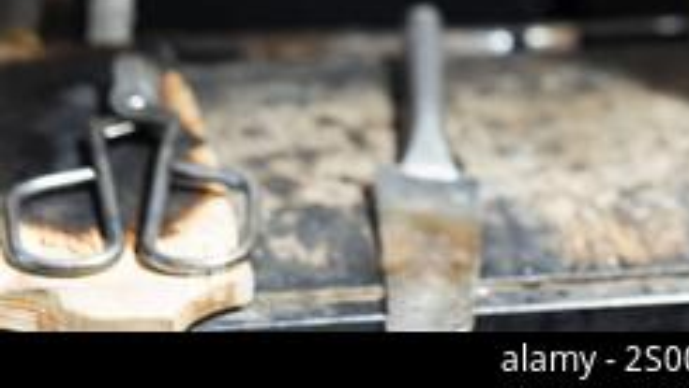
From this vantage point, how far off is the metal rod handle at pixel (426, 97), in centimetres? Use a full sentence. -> The distance from the camera to the metal rod handle at pixel (426, 97) is 202.1 cm.
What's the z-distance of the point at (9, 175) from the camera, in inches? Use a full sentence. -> Along the camera's viewing axis, the point at (9, 175) is 74.0 in out.
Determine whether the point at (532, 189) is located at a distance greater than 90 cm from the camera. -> Yes
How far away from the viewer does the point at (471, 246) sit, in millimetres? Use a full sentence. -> The point at (471, 246) lies at roughly 1863 mm from the camera.
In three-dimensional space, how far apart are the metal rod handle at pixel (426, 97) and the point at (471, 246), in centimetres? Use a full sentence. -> The estimated distance from the point at (471, 246) to the metal rod handle at pixel (426, 97) is 18.2 cm.
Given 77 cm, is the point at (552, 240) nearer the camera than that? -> No
